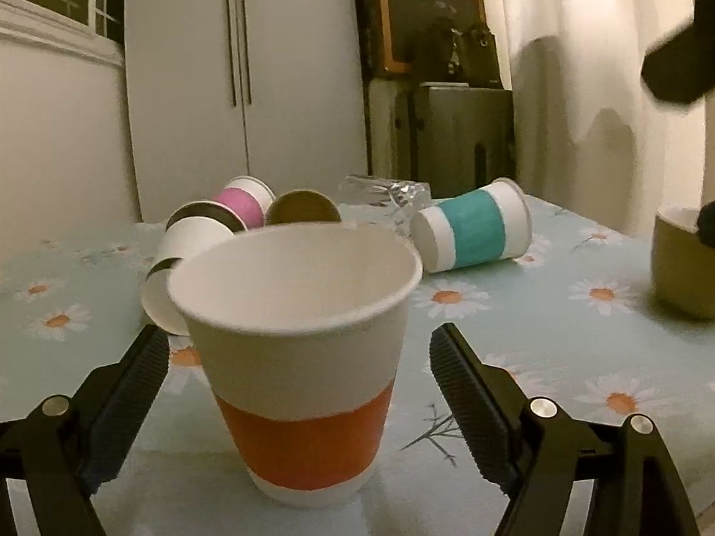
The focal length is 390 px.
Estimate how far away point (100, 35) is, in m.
1.262
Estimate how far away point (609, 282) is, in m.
0.245
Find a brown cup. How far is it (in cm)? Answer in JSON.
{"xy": [294, 206], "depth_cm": 35.5}
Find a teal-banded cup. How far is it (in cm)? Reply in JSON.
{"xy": [481, 225], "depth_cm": 28.5}
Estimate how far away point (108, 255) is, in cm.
41.4
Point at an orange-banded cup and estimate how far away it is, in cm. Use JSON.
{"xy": [287, 377], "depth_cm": 8.5}
